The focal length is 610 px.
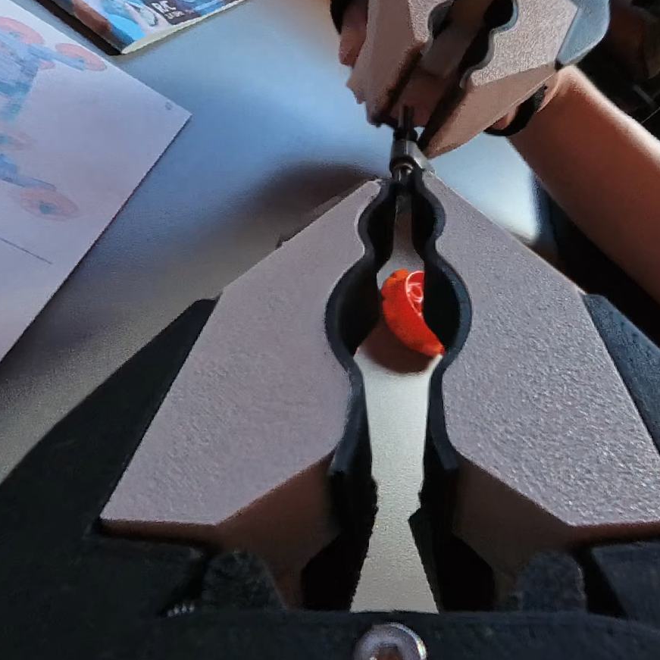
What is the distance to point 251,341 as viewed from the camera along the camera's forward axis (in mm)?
91

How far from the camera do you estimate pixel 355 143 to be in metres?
0.306

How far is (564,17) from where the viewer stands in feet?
0.623

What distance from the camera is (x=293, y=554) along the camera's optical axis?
0.255 ft

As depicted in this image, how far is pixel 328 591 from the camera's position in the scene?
169mm

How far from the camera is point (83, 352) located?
170 mm

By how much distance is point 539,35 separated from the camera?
0.179 metres

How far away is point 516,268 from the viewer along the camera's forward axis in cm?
9.8

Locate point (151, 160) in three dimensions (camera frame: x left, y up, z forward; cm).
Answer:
(6.1, 6.2, 21.9)

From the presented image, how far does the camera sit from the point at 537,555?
6.3cm
